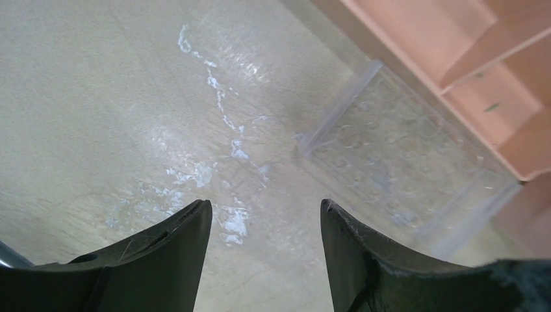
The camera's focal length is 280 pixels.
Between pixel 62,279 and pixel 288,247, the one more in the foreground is pixel 62,279.
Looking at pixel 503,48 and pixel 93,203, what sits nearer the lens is pixel 503,48.
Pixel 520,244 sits 197 millimetres from the camera.
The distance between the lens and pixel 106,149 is 215 millimetres.
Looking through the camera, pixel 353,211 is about 226 millimetres away.
